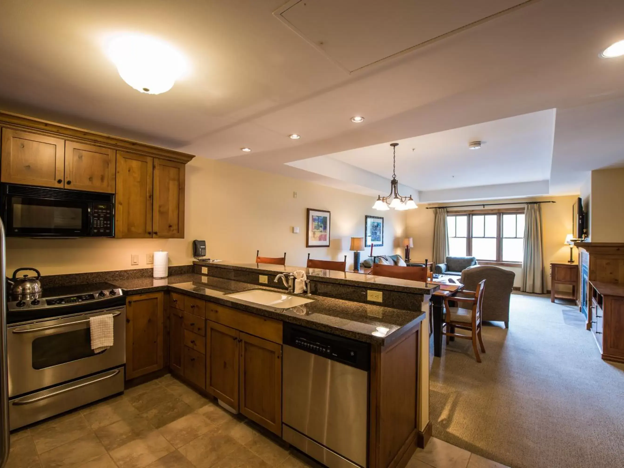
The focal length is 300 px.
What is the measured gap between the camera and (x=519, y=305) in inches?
231

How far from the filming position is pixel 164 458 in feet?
6.17

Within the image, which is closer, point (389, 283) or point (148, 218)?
point (389, 283)

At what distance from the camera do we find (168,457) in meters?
1.89

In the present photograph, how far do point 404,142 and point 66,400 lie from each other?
4.43m

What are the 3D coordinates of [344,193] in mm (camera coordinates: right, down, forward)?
(693, -861, 6476)

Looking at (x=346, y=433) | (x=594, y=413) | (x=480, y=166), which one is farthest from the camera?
(x=480, y=166)

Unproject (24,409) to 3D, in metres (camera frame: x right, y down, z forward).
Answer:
(-2.00, 1.23, 2.13)

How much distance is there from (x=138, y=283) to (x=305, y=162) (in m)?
2.74

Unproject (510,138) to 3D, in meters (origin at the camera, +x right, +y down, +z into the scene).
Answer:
(2.59, -1.24, 3.89)

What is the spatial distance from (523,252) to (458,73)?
718 centimetres

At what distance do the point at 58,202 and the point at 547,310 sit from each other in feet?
24.0

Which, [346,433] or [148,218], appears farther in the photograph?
[148,218]

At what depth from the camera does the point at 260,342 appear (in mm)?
2026

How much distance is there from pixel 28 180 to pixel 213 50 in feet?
6.37

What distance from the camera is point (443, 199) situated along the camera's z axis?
7.96 m

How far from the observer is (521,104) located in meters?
2.11

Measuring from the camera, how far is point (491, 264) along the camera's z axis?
7836mm

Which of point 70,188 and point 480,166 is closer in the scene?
point 70,188

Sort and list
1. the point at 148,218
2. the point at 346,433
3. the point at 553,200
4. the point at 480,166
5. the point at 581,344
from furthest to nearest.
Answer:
1. the point at 553,200
2. the point at 480,166
3. the point at 581,344
4. the point at 148,218
5. the point at 346,433

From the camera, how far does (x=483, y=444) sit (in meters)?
2.00

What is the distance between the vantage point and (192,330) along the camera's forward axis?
2.62 metres

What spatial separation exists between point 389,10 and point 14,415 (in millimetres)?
3331
